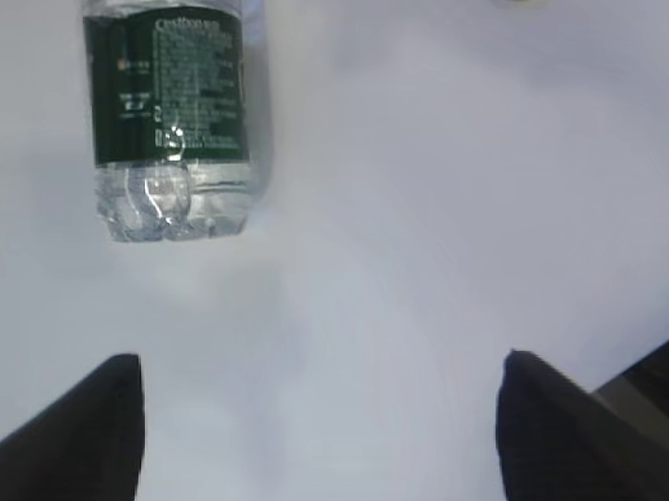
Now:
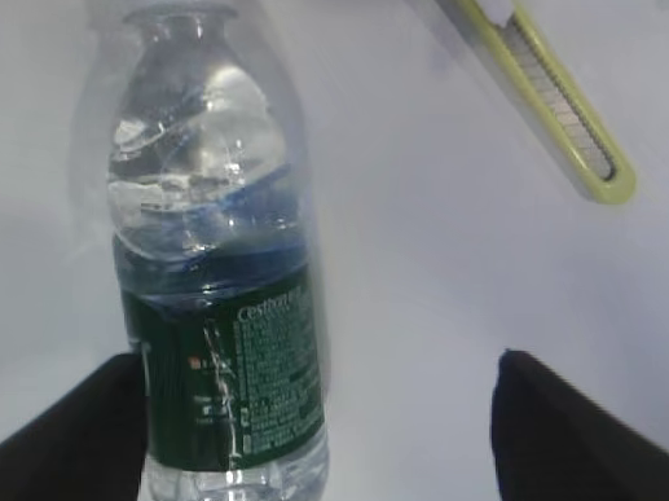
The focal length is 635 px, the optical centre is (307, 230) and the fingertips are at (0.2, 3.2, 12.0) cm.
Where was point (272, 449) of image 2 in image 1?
[181, 149]
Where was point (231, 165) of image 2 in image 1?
out of view
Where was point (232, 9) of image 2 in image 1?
out of view
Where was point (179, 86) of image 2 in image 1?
out of view
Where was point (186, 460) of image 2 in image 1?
[111, 152]
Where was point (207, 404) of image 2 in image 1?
[129, 100]
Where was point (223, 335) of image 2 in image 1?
[143, 41]
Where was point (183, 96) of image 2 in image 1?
out of view
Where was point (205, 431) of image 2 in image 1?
[127, 125]
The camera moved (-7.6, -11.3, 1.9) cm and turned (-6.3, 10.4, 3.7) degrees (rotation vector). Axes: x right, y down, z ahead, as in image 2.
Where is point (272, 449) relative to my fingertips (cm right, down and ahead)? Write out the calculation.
Match in image 1: (181, 149)
Lens distortion: small
Without the rotation = (181, 149) rotated by (6.3, -10.4, -3.7) degrees = (43, 83)
Shift in y = 83 - 449 = -366 px
Pixels from centre = 83 - 230 = -147 px
Depth = (focal length · move down - pixels from centre · move ahead) / shift = (635 · (-11.3) - (-147) · 1.9) / (-366) = (-7175.5 - (-279.3)) / (-366) = -6896.2 / (-366) = 18.8 cm
Right of the camera = (x - centre x) · depth / focal length = (272 - 307) · 18.8 / 635 = -1.0 cm
Down from the camera = (y - centre y) · depth / focal length = (449 - 230) · 18.8 / 635 = 6.5 cm
From the fingertips = (right, down, depth) - fingertips = (-1.0, 6.5, 18.8) - (0.2, 3.2, 12.0) = (-1.2, 3.3, 6.8) cm
Is that point where the fingertips would close? no
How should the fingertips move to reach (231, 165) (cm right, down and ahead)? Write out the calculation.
Match in image 1: out of view, so can't triangulate
Depth by eye ≈ 18.4 cm
Right of the camera = (x - centre x) · depth / focal length = (231 - 307) · 18.4 / 635 = -2.2 cm
Down from the camera = (y - centre y) · depth / focal length = (165 - 230) · 18.4 / 635 = -1.9 cm
From the fingertips = (right, down, depth) - fingertips = (-2.2, -1.9, 18.4) - (0.2, 3.2, 12.0) = (-2.4, -5.1, 6.4) cm
Is that point where the fingertips would close? no
